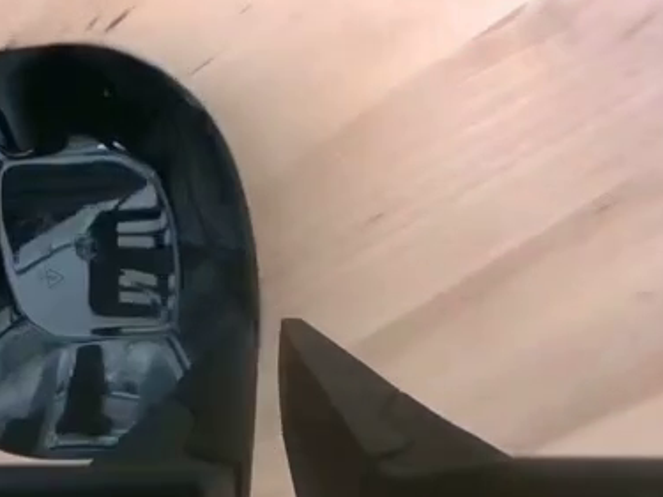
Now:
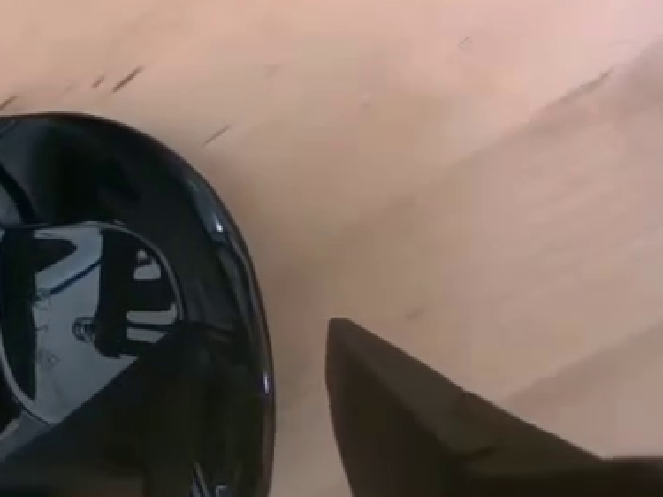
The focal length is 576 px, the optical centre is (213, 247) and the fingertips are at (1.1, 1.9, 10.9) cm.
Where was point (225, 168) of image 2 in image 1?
[210, 93]
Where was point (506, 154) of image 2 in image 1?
[444, 77]
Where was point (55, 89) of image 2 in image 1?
[52, 31]
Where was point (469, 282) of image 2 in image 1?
[418, 187]
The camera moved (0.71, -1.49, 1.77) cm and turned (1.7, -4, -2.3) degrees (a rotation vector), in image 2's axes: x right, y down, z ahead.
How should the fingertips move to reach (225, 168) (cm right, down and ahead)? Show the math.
Same point in image 1: (210, 93)
Lens distortion: small
Corrected for the turn = (210, 93) rotated by (-1.7, 4, 2.3) degrees = (256, 112)
Disparity in y = 112 - 168 = -56 px
Pixels from centre = 112 - 247 = -135 px
Depth = (focal length × move down - pixels from centre × move ahead) / disparity = (576 × (-1.49) - (-135) × 1.77) / (-56) = (-858.24 - (-238.95)) / (-56) = -619.29 / (-56) = 11.1 cm
Right of the camera = (x - centre x) × depth / focal length = (225 - 213) × 11.1 / 576 = 0.2 cm
Down from the camera = (y - centre y) × depth / focal length = (168 - 247) × 11.1 / 576 = -1.5 cm
From the fingertips = (right, down, depth) - fingertips = (0.2, -1.5, 11.1) - (1.1, 1.9, 10.9) = (-0.9, -3.4, 0.2) cm
Between the fingers? no
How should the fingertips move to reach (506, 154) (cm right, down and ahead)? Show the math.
Same point in image 1: (444, 77)
Lens distortion: small
Corrected for the turn = (444, 77) rotated by (-1.7, 4, 2.3) degrees = (497, 101)
Disparity in y = 101 - 154 = -53 px
Pixels from centre = 101 - 247 = -146 px
Depth = (focal length × move down - pixels from centre × move ahead) / disparity = (576 × (-1.49) - (-146) × 1.77) / (-53) = (-858.24 - (-258.42)) / (-53) = -599.82 / (-53) = 11.3 cm
Right of the camera = (x - centre x) × depth / focal length = (506 - 213) × 11.3 / 576 = 5.7 cm
Down from the camera = (y - centre y) × depth / focal length = (154 - 247) × 11.3 / 576 = -1.8 cm
From the fingertips = (right, down, depth) - fingertips = (5.7, -1.8, 11.3) - (1.1, 1.9, 10.9) = (4.6, -3.7, 0.4) cm
Between the fingers? no
